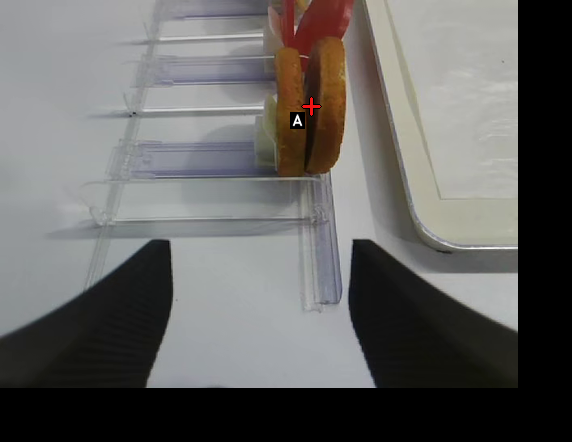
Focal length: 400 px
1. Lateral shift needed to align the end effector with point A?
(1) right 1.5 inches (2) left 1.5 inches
1
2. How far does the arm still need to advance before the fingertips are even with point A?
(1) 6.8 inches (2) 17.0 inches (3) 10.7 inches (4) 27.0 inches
1
